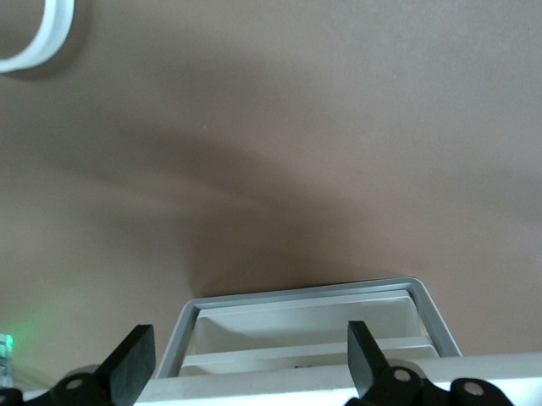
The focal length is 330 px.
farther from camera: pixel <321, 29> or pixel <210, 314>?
pixel <210, 314>

